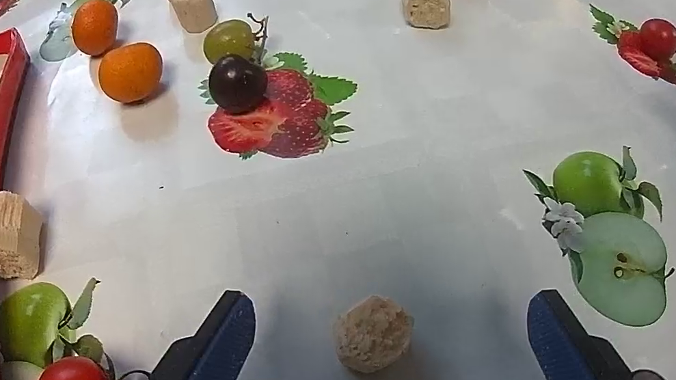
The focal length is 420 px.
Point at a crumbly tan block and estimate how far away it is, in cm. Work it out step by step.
Position in the image: (373, 331)
Edges: (338, 359), (407, 312)
Apparent size = sqrt((407 - 338)^2 + (359 - 312)^2) = 83 px
Physical size ≈ 2.7 cm
Distance from the camera = focal length * physical size / apparent size = 420 * 2.7 / 83 = 13.7 cm
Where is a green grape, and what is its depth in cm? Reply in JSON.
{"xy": [229, 39], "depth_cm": 19.6}
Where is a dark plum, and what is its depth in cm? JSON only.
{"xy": [238, 83], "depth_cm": 18.1}
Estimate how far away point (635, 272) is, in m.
0.166
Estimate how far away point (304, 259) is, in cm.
15.7
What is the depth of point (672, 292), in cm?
16.1
